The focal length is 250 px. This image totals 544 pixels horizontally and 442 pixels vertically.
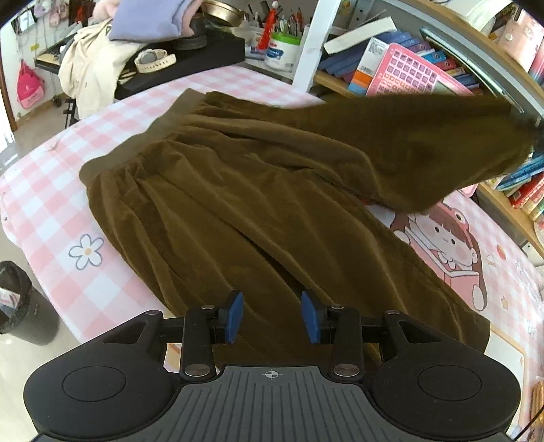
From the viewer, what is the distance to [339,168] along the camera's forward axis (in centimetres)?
27.6

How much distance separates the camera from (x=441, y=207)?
0.366 meters

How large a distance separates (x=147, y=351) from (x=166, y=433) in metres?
0.033

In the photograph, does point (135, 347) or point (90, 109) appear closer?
point (135, 347)

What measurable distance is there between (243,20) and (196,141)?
578mm

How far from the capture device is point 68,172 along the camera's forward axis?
0.744 ft

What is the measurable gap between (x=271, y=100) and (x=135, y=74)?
0.287 metres

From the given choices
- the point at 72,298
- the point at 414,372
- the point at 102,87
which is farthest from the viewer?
the point at 102,87

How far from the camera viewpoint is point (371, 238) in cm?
23.5

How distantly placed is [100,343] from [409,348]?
97 millimetres

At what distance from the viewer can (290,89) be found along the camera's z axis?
0.493 meters

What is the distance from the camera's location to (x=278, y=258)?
0.662ft

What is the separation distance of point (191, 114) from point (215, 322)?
29.2cm

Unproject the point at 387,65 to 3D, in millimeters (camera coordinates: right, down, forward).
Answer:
(229, -335, 388)

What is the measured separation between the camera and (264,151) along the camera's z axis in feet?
0.921

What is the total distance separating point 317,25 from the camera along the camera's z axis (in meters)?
0.385

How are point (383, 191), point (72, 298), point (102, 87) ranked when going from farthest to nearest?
point (102, 87) > point (383, 191) > point (72, 298)

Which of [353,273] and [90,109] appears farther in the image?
[90,109]

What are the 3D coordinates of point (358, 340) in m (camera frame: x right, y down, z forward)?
(0.028, 0.035, 0.073)

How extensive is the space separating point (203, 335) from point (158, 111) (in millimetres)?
376

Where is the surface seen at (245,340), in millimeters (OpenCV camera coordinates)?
(-19, 73, 162)

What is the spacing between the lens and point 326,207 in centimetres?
24.7

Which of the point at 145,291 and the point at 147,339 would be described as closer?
the point at 147,339
